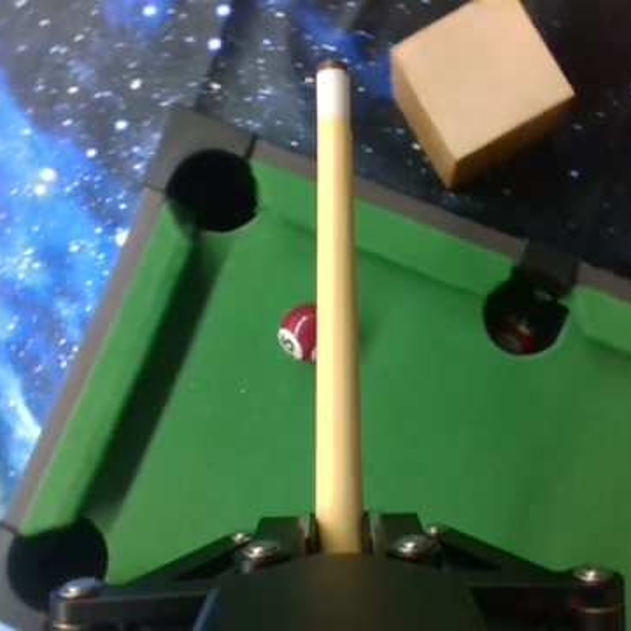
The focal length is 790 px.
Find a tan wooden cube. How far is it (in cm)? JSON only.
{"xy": [481, 85], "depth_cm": 34.0}
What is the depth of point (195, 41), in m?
0.41
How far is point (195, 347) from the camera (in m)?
0.35
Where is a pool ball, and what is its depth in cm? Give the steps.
Location: (298, 323)
Endpoints: (296, 307), (296, 358)
Span in the image = 358 − 307 = 51 px
Actual span ≈ 2.1 cm
Distance = focal length × actual span / span in the image = 790 × 2.1 / 51 = 32.5 cm
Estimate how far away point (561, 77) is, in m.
0.34
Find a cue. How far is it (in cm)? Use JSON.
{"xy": [337, 330], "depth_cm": 18.4}
